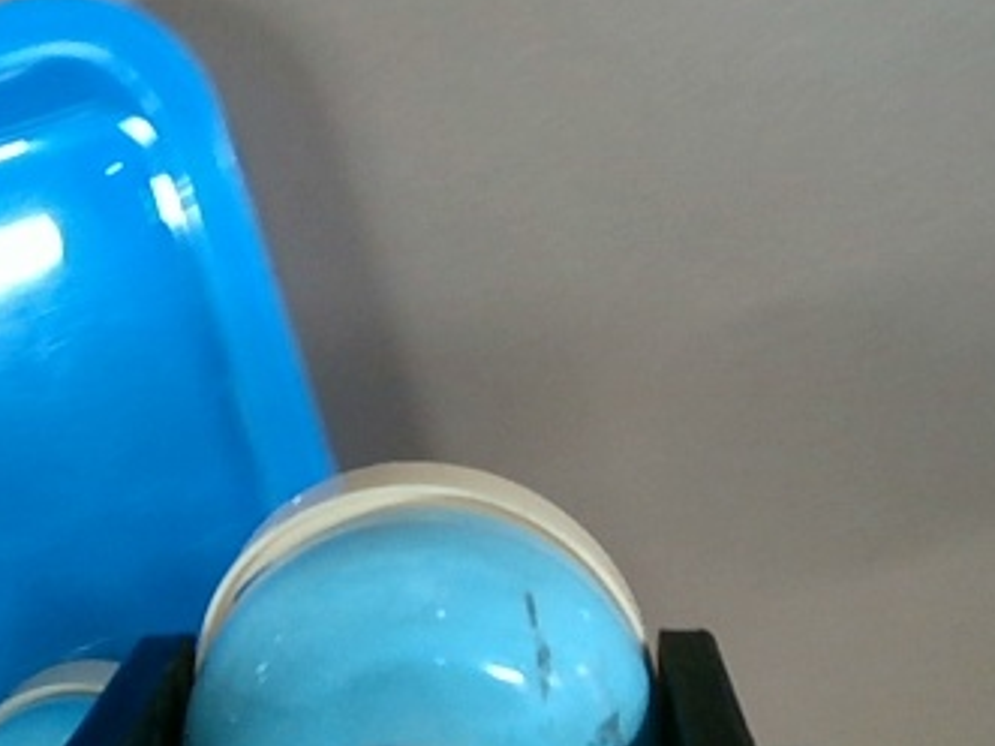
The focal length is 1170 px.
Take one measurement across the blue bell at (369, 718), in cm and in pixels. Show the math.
Actual size ~ 5.4 cm
Edge pixels: (187, 718), (656, 718)
Size in pixels = 656 - 187 = 469 px
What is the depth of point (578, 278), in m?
0.28
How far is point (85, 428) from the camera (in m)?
0.29
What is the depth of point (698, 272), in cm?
27.9
